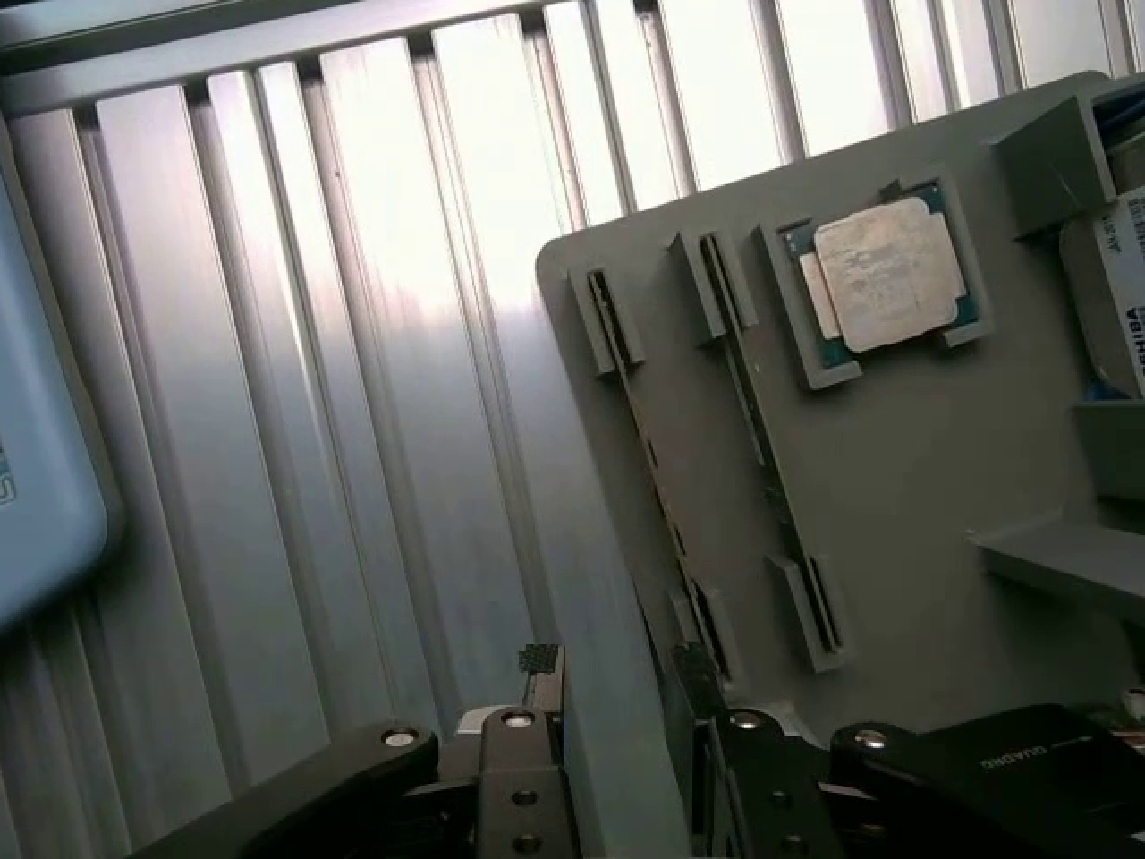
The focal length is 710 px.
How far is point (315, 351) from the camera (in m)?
0.245
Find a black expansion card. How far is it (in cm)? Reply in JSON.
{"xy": [1038, 759], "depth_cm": 18.9}
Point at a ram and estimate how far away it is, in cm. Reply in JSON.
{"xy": [659, 476], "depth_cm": 23.3}
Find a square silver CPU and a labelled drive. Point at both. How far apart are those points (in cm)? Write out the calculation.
Square silver CPU: pixel (884, 271), depth ≈ 22.3 cm
Labelled drive: pixel (1117, 296), depth ≈ 21.2 cm
Gap in the image plane ≈ 6.7 cm
Depth gap = 22.3 − 21.2 = 1.1 cm
Distance = √(gap in the image plane² + depth gap²) = √(6.7² + 1.1²) = 6.8 cm
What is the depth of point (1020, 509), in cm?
23.9
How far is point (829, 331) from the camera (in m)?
0.226
